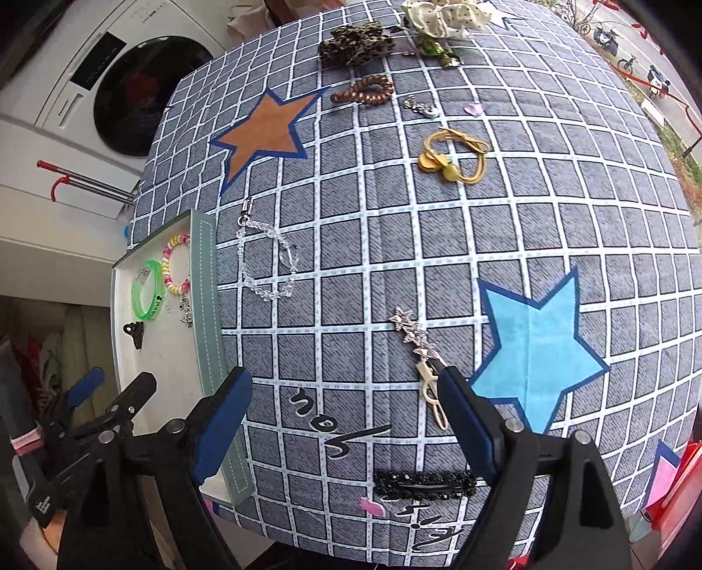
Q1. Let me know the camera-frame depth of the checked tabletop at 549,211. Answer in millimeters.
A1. 155 millimeters

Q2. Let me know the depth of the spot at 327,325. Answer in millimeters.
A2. 204 millimeters

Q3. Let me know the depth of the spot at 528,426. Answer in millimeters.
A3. 147 millimeters

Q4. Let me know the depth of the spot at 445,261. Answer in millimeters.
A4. 180 millimeters

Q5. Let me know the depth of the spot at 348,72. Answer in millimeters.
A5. 224 millimeters

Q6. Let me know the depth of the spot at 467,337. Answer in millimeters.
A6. 171 millimeters

